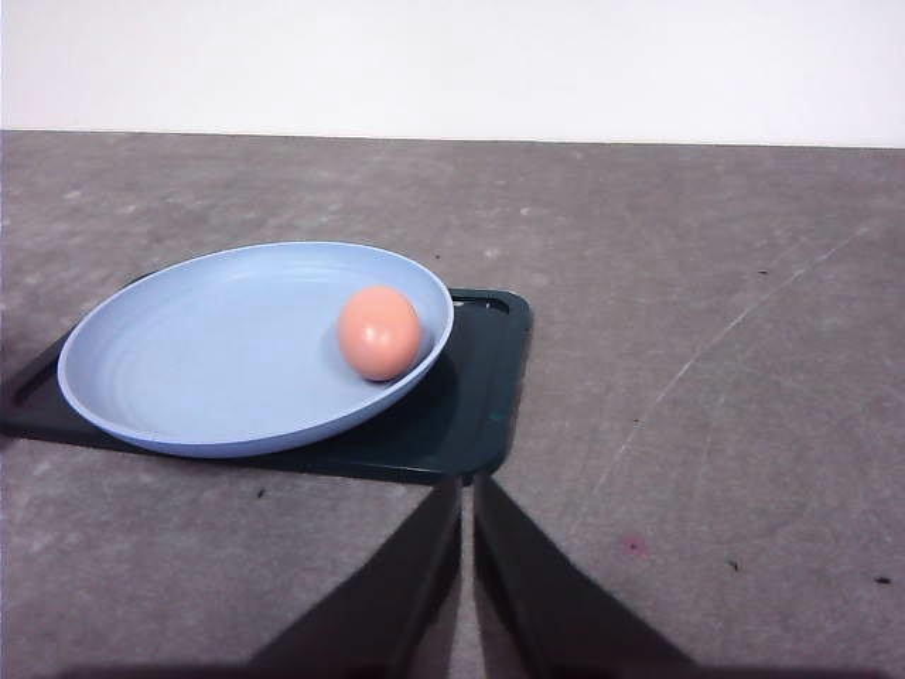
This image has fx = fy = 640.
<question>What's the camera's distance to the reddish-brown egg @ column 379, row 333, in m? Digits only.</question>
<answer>0.316</answer>
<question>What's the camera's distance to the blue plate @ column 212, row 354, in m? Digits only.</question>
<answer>0.364</answer>
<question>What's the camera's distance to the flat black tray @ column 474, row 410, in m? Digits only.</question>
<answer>0.322</answer>
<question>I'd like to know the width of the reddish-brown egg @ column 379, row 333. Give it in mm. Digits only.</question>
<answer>43</answer>
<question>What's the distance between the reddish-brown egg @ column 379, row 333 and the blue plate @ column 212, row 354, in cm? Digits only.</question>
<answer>11.2</answer>
